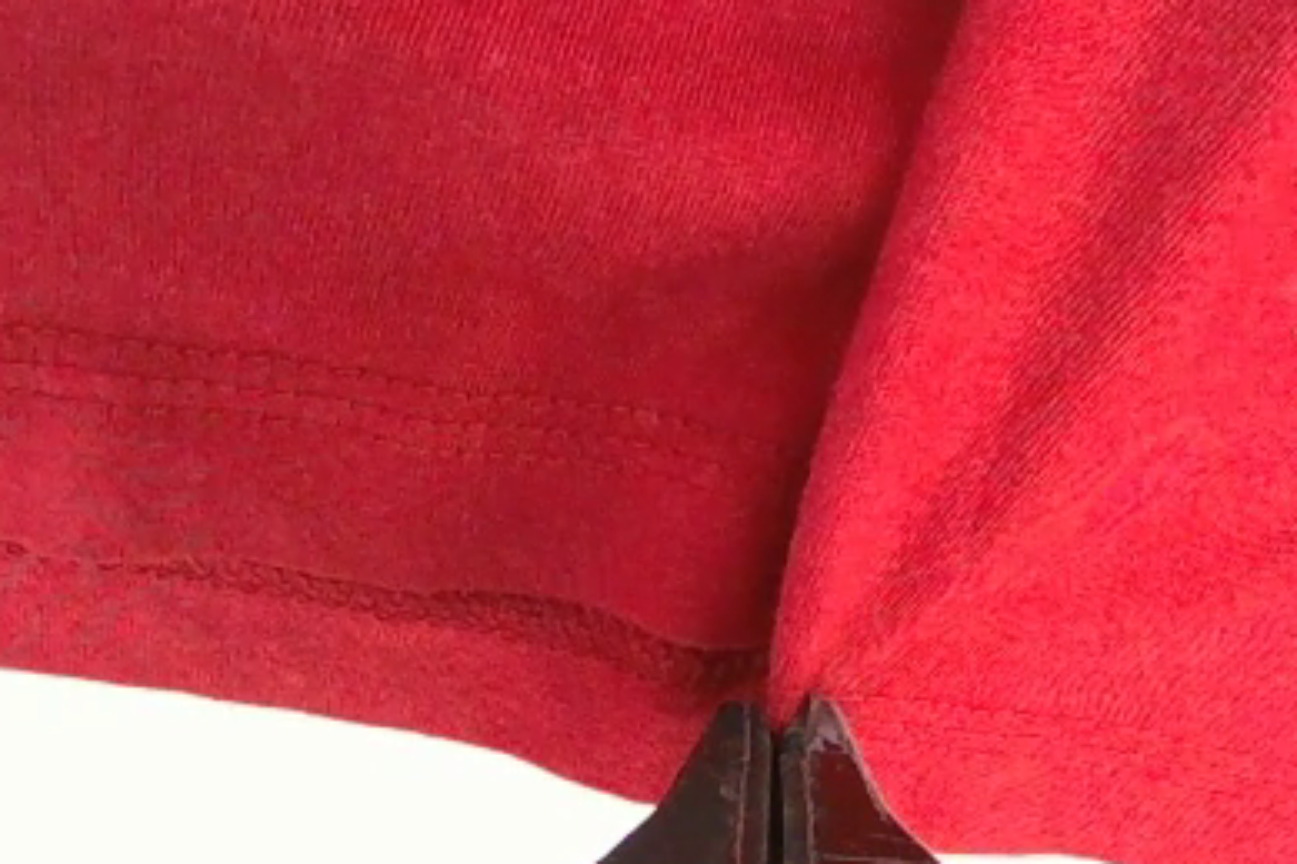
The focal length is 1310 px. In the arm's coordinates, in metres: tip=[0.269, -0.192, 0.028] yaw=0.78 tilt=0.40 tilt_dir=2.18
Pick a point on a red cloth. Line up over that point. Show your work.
Red cloth: at (1138, 281)
Where the gripper would land: (777, 697)
Error right in the image ≈ 0.036 m
Error up in the image ≈ 0.051 m
Image right, in the arm's axes = (cos(yaw), sin(yaw)) = (cos(0.78), sin(0.78)) = (0.711, 0.703)
Image up, in the arm's axes = (-sin(yaw), cos(yaw)) = (-0.703, 0.711)
Move = error right × image right + error up × image up = 0.036 × (0.711, 0.703) + 0.051 × (-0.703, 0.711) = (-0.010, 0.062) m
New position = tip + move = (0.269, -0.192) + (-0.010, 0.062) = (0.259, -0.130) m
Length of the move = √((-0.010)² + 0.062²) = 0.063 m
Lined up to begin with (within 0.02 m)? 0.063 ≥ 0.02, so no
